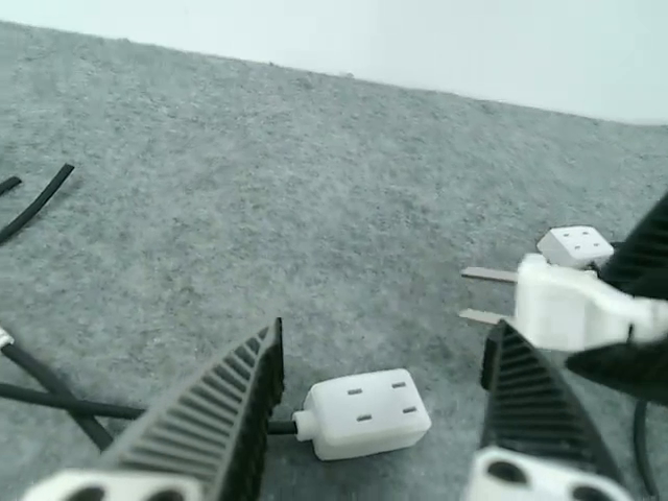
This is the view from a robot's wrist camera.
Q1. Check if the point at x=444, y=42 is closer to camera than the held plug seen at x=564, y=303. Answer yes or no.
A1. no

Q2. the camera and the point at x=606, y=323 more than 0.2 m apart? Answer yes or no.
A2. no

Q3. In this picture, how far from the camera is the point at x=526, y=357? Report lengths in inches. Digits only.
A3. 4.3

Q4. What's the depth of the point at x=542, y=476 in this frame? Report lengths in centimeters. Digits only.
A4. 7.4

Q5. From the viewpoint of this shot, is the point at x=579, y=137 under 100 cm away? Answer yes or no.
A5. yes

